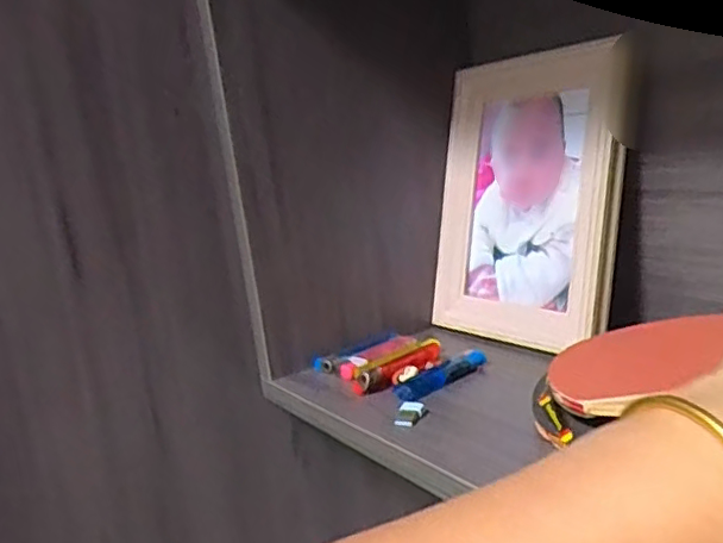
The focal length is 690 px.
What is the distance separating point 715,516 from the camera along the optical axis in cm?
17.3

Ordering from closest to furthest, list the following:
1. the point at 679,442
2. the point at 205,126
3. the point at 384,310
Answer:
the point at 679,442
the point at 205,126
the point at 384,310

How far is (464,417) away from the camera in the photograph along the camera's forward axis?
0.466 m

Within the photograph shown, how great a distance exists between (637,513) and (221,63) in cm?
42.9

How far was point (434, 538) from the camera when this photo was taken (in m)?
0.196

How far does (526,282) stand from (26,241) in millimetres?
364

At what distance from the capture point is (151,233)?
0.504 meters

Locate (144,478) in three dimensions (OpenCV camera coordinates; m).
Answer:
(-0.163, 0.155, 0.531)

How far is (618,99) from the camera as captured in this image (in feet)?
1.583

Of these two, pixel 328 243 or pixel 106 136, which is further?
pixel 328 243

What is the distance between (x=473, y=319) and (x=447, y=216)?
0.324ft

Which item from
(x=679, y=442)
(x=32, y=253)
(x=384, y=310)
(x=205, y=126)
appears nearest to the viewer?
(x=679, y=442)

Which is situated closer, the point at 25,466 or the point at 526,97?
the point at 25,466

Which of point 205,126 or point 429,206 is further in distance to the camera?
point 429,206

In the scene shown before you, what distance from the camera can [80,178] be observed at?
0.482 meters

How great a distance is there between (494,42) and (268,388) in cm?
37.6

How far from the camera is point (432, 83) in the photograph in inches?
23.94

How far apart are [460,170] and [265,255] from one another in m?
0.197

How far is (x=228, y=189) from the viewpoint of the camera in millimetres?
528

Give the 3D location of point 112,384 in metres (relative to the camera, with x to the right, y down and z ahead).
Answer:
(-0.174, 0.079, 0.496)

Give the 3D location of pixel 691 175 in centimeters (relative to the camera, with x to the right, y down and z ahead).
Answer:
(23.1, -6.7, 47.2)

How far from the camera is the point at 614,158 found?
0.478m

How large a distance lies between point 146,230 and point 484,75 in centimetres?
31.6
